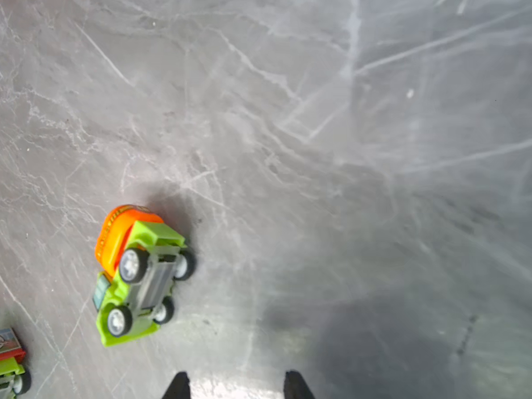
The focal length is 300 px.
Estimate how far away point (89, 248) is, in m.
0.169
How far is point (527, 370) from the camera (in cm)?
8.8
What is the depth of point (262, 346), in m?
0.123
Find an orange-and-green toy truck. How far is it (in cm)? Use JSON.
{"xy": [144, 258], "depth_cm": 11.5}
